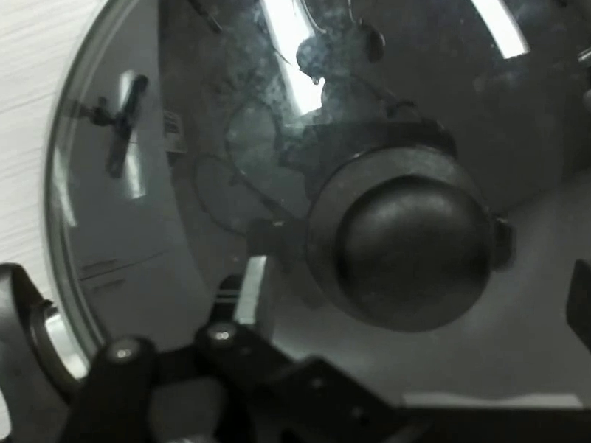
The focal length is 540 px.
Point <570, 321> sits 15.8 cm from the camera.
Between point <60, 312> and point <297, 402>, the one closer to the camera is point <297, 402>.
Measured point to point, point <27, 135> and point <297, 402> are 28.3 cm apart.
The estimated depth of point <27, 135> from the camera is 31.5 cm.
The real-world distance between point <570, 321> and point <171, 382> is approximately 11.7 cm.
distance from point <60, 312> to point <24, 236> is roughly 13.4 cm
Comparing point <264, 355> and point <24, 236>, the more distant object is point <24, 236>.
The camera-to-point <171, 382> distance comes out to 11.0 cm.
